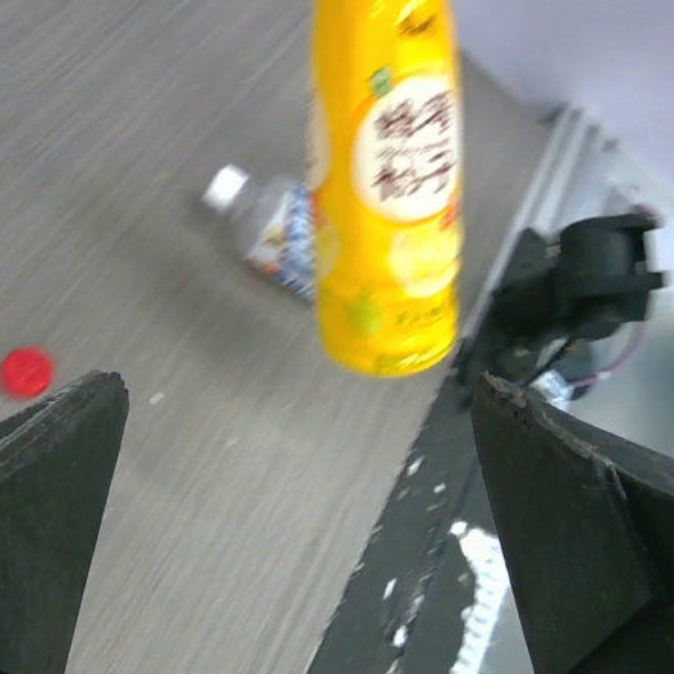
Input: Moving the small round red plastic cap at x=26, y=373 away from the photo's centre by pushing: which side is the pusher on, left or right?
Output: Right.
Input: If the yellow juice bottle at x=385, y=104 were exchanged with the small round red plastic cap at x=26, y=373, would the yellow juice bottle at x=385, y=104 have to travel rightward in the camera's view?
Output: No.
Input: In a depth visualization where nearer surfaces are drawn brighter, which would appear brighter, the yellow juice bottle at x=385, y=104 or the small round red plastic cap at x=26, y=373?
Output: The yellow juice bottle.
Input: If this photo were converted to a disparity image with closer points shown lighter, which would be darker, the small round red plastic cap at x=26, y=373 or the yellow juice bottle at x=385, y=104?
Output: The small round red plastic cap.
